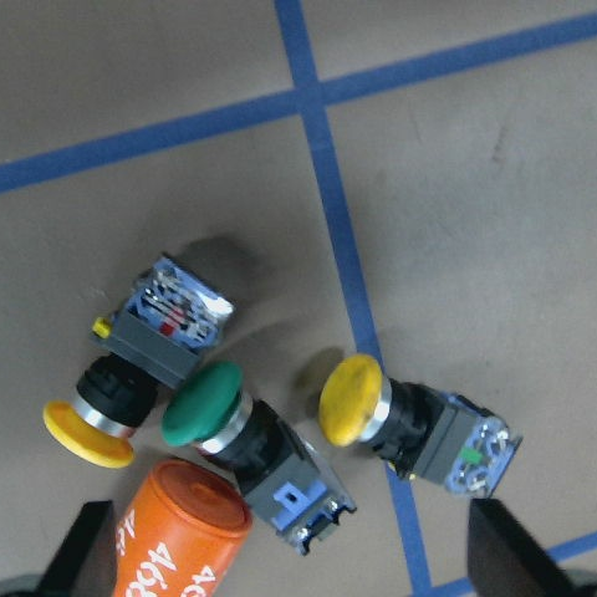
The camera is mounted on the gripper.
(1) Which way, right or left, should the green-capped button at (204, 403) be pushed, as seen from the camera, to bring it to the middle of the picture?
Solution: Right
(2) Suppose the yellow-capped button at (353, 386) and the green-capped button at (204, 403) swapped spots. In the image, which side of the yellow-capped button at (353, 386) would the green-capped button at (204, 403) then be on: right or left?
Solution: Right
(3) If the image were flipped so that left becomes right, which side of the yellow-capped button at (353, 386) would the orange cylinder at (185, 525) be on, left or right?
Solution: Right
